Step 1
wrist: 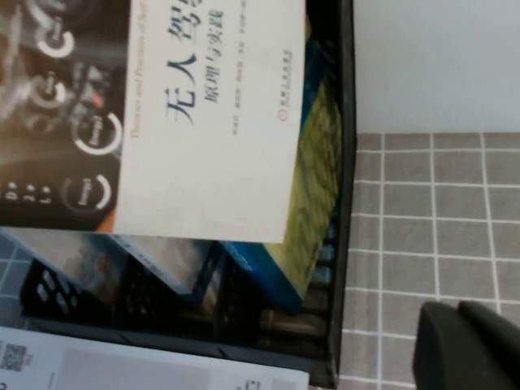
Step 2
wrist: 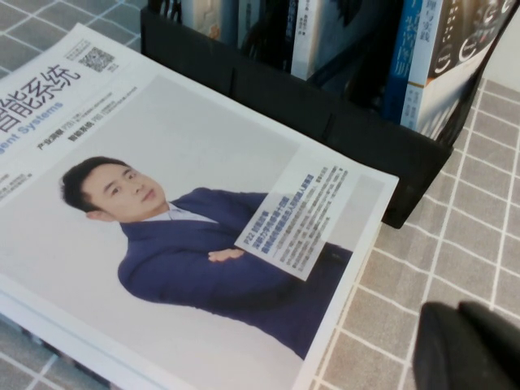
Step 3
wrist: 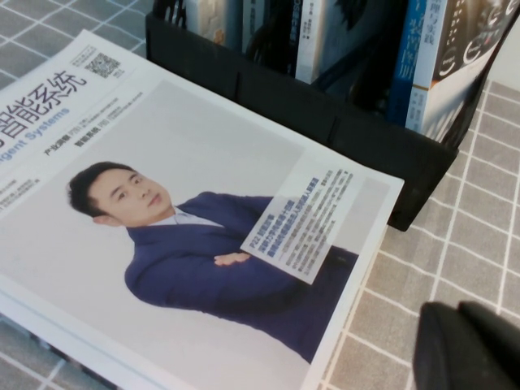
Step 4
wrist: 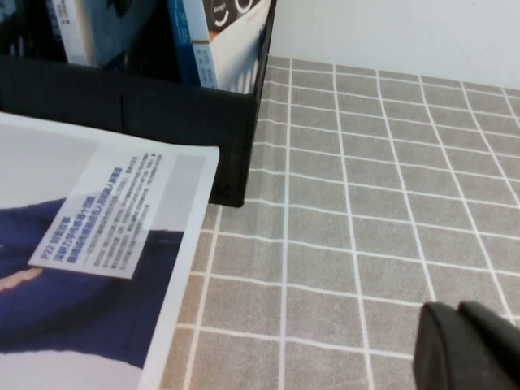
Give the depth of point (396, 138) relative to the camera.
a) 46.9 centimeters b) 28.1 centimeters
a
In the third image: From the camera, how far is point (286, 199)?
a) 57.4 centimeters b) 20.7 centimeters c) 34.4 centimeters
c
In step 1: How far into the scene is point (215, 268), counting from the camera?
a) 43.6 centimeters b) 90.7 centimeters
a
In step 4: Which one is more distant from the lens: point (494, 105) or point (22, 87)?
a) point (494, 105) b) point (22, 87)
a
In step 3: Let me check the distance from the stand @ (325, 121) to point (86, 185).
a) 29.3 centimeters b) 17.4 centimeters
b
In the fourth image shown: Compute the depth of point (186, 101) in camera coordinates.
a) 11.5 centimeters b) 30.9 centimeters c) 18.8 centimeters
b
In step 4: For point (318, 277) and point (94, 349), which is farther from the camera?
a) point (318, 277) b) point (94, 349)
a
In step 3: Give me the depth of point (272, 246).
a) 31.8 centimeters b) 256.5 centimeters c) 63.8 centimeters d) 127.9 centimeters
a
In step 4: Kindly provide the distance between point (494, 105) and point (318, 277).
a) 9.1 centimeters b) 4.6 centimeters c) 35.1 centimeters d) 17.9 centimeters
c
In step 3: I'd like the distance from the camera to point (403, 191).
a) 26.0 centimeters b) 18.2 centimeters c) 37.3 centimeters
c
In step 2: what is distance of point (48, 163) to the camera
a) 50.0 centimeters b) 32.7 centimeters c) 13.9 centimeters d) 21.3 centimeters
b
